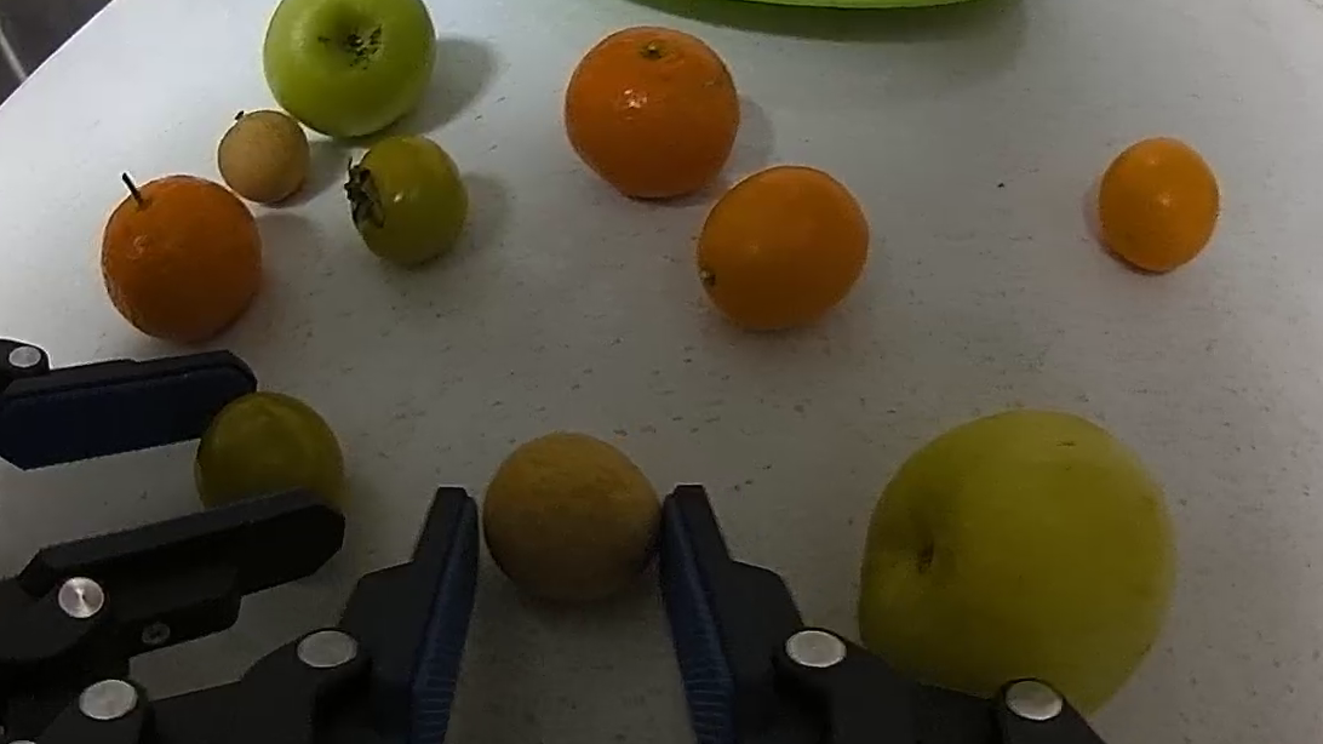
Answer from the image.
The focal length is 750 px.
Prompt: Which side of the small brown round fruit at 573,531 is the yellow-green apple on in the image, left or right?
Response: right

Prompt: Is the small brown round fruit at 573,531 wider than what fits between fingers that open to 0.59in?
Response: yes

